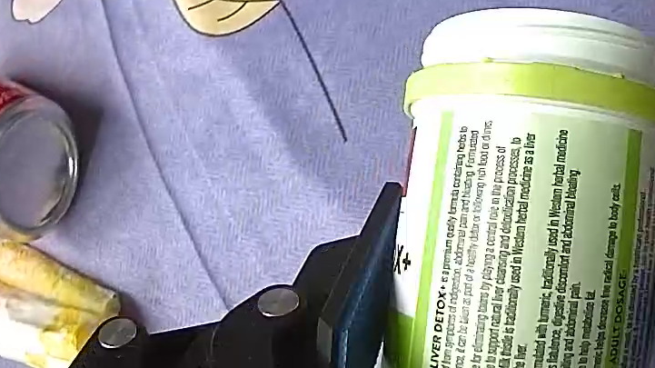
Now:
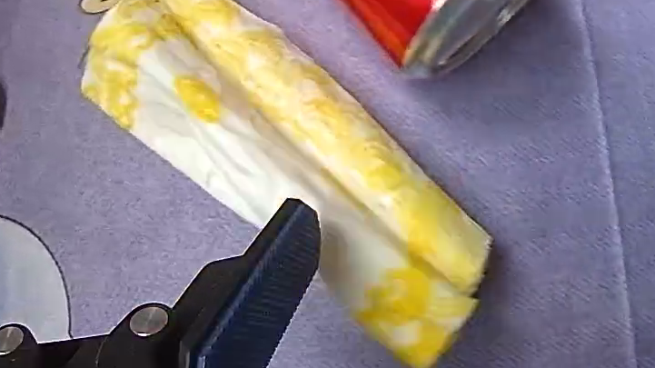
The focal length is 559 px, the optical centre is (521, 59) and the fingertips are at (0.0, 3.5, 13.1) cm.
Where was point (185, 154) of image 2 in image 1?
out of view
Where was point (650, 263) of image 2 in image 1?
[243, 287]
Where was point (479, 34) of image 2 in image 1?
[57, 183]
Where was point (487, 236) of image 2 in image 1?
[114, 293]
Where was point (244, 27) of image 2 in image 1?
out of view
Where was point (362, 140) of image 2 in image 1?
[36, 268]
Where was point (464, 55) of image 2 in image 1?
[66, 200]
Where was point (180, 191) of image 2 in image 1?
out of view
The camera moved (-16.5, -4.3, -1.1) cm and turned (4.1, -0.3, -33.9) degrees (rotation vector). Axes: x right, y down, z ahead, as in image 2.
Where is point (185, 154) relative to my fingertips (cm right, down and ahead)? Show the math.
Same point in image 1: out of view, so can't triangulate
Depth ≈ 13.1 cm
Right of the camera ≈ -9.2 cm
Down from the camera ≈ 2.6 cm
Offset = (right, down, depth) - fingertips = (-9.2, 2.6, 13.1) - (0.0, 3.5, 13.1) = (-9.2, -0.9, 0.0) cm
Would closing now pinch that exact spot? no
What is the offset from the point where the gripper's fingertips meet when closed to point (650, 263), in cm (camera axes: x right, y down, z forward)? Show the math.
Same point in image 1: (243, 287)
Lens distortion: too large to triangulate
Depth ≈ 16.8 cm
Right of the camera ≈ 4.1 cm
Down from the camera ≈ 6.5 cm
Offset = (right, down, depth) - fingertips = (4.1, 6.5, 16.8) - (0.0, 3.5, 13.1) = (4.1, 3.0, 3.7) cm
Would closing now pinch that exact spot? no
